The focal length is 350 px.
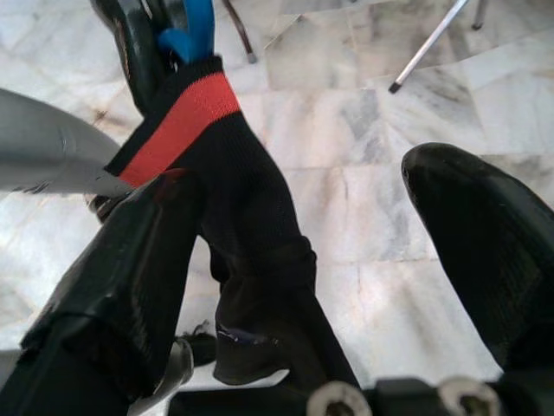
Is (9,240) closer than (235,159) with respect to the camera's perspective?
No

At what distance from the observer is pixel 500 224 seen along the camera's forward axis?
0.214ft

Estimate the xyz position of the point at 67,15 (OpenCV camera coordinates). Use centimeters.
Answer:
(-65.6, -58.5, 109.0)

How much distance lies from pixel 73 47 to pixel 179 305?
1244 millimetres

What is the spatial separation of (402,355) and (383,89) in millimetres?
748

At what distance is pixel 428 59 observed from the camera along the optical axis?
3.679 feet

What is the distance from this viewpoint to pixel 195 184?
0.09 meters

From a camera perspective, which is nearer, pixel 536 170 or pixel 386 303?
pixel 386 303

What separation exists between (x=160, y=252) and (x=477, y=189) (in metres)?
0.07

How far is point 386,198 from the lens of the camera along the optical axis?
947 millimetres

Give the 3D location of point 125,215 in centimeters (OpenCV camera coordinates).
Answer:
(-3.0, 0.2, 6.8)

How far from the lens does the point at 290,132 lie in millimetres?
1005

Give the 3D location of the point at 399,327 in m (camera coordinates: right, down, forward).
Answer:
(0.293, 0.298, 0.839)

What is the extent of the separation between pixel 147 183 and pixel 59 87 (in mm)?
1152

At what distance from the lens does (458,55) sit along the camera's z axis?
1134 mm

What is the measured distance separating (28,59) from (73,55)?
0.13 m

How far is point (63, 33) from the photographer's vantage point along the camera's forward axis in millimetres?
1069

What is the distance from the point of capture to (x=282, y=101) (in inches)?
40.94

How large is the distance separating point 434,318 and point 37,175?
0.86 meters

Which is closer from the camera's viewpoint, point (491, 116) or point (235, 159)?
point (235, 159)

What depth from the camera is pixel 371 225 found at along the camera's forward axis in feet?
3.02

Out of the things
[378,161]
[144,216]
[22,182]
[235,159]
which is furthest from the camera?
[378,161]

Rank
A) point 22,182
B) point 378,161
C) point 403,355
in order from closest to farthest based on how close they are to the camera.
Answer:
point 22,182
point 403,355
point 378,161
